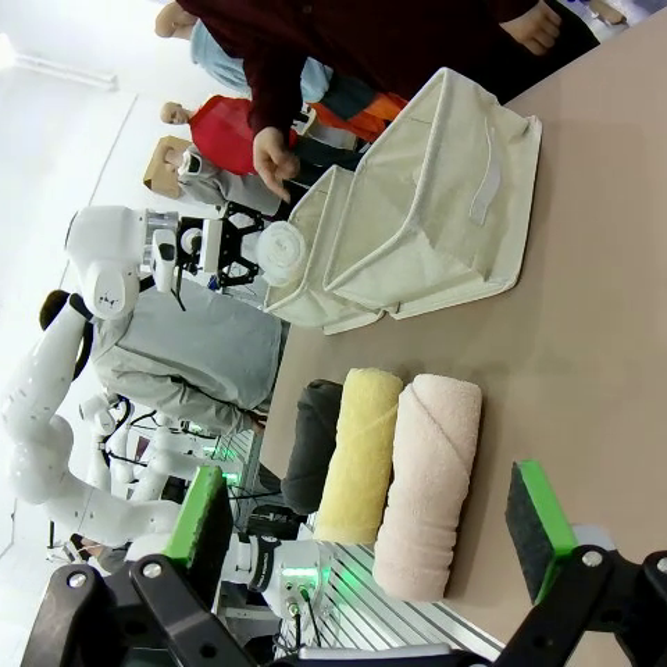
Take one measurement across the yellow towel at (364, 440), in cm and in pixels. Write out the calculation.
Real span: about 21.1 cm
Edge pixels: (344, 542), (379, 371)
Span in pixels = sqrt((379 - 344)^2 + (542 - 371)^2) = 175 px
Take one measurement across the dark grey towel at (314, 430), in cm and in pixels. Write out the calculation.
Real span: about 20.8 cm
Edge pixels: (298, 512), (325, 380)
Span in pixels = sqrt((325 - 298)^2 + (512 - 380)^2) = 135 px
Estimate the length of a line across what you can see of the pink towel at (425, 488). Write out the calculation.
Real span: about 7.2 cm
Edge pixels: (392, 483), (466, 495)
Span in pixels = sqrt((466 - 392)^2 + (495 - 483)^2) = 75 px
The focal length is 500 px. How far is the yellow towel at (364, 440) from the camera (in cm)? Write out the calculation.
Depth = focal length * real span / span in pixels = 500 * 21.1 / 175 = 60.3 cm
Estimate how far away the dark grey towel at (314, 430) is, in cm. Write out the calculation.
Depth = focal length * real span / span in pixels = 500 * 20.8 / 135 = 77.0 cm
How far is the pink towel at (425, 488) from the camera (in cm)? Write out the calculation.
Depth = focal length * real span / span in pixels = 500 * 7.2 / 75 = 48.0 cm
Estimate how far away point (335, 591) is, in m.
0.96
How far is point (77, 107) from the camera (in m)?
4.14
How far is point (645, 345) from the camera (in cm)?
33.5
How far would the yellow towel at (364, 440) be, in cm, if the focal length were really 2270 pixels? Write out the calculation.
Depth = focal length * real span / span in pixels = 2270 * 21.1 / 175 = 273.7 cm
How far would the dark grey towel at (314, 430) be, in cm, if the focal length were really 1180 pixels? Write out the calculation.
Depth = focal length * real span / span in pixels = 1180 * 20.8 / 135 = 181.8 cm
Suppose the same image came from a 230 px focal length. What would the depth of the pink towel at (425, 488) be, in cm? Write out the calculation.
Depth = focal length * real span / span in pixels = 230 * 7.2 / 75 = 22.1 cm
